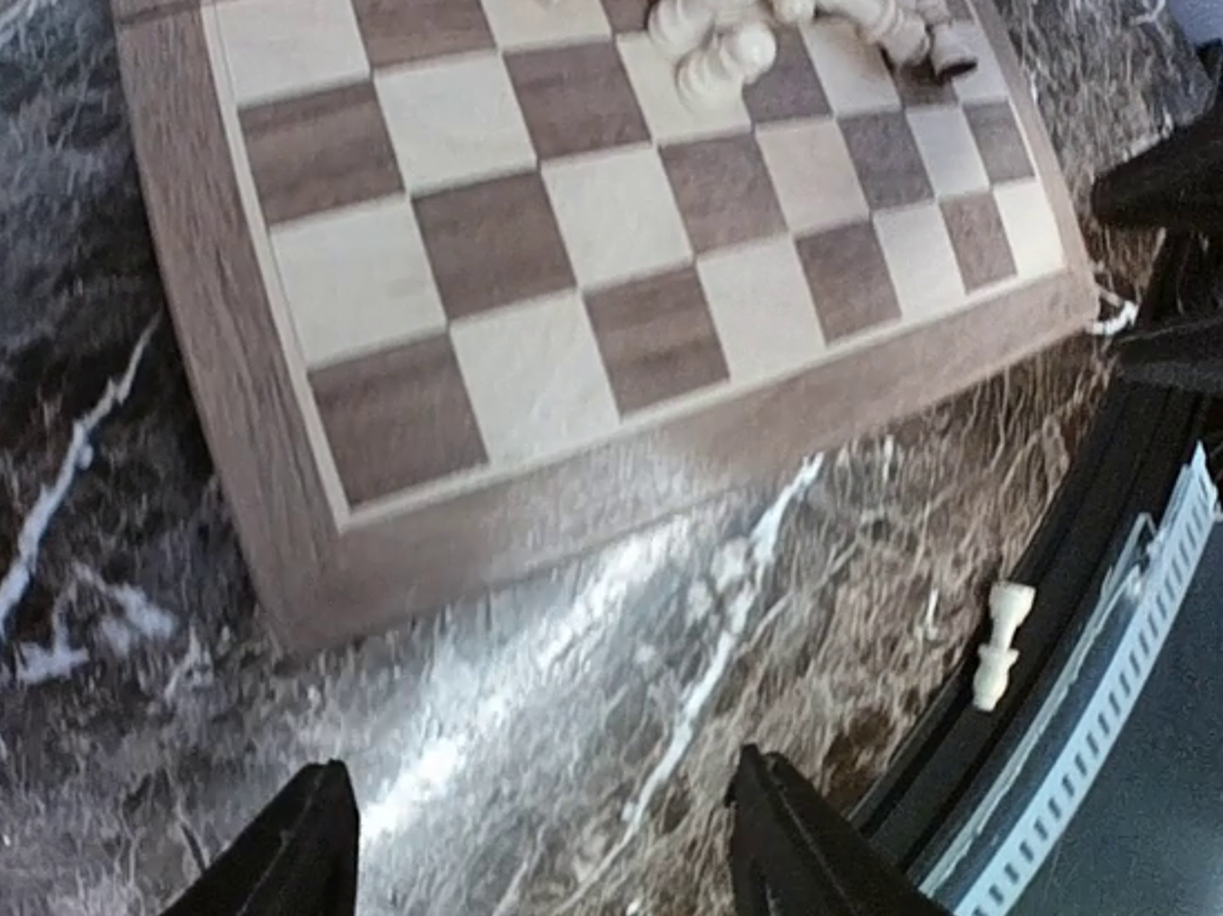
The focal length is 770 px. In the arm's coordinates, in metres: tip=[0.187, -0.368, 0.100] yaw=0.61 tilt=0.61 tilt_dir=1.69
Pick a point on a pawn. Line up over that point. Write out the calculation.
Pawn: pixel (711, 79)
Going straight down, the gripper lands at: (428, 661)
Offset right in the image ≈ 0.060 m
Offset up in the image ≈ 0.136 m
Image right, in the arm's axes = (cos(yaw), sin(yaw)) = (cos(0.61), sin(0.61)) = (0.820, 0.573)
Image up, in the arm's axes = (-sin(yaw), cos(yaw)) = (-0.573, 0.820)
Move = offset right × image right + offset up × image up = 0.060 × (0.820, 0.573) + 0.136 × (-0.573, 0.820) = (-0.029, 0.146) m
Target = tip + move = (0.187, -0.368) + (-0.029, 0.146) = (0.158, -0.222) m
Length of the move = √((-0.029)² + 0.146²) = 0.149 m
Lined up to begin with (within 0.02 m)? 0.149 ≥ 0.02, so no
